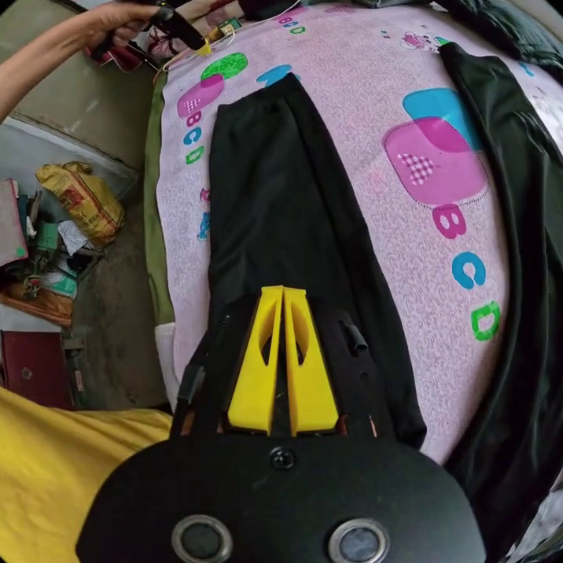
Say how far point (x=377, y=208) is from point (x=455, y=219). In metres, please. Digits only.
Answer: 0.092
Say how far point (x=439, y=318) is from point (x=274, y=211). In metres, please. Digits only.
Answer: 0.225
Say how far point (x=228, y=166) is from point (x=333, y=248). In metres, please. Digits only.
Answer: 0.198
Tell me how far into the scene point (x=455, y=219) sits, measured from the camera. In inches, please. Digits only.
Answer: 7.6
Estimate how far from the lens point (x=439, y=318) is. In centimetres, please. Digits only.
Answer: 18.9
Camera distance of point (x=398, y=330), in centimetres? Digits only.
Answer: 19.4
